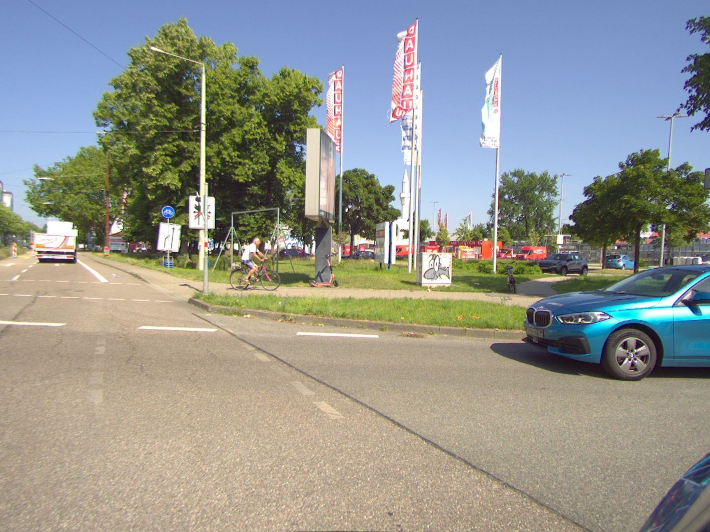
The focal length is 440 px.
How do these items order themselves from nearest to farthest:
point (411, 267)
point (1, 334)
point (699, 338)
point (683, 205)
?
point (699, 338)
point (1, 334)
point (411, 267)
point (683, 205)

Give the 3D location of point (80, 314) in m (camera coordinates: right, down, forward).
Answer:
(-5.79, 0.99, 9.12)

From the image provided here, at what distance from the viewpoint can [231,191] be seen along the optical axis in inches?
1650

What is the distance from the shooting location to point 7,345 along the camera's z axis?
20.5 ft

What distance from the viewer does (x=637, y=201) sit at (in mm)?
23567

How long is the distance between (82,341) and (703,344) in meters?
8.56

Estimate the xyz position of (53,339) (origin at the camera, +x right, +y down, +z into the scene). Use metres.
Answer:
(-4.75, 1.12, 6.79)

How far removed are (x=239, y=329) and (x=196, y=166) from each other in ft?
137

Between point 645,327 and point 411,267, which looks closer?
point 645,327

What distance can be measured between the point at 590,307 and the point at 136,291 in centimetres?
1318

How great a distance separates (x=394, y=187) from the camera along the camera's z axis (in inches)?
1603

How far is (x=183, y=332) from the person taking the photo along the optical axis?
7.69 meters

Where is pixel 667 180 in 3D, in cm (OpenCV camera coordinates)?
(1731, -457, 2502)

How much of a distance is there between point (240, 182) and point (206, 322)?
119ft

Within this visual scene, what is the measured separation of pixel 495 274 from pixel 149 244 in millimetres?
35935

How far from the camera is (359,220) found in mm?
39841

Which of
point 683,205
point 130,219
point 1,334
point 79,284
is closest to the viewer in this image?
point 1,334

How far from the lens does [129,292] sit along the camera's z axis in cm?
1406

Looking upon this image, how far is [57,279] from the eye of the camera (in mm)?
17523

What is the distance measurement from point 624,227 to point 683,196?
9.67ft

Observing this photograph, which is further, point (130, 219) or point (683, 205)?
point (130, 219)

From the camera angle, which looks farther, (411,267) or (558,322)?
(411,267)

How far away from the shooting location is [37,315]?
889 cm
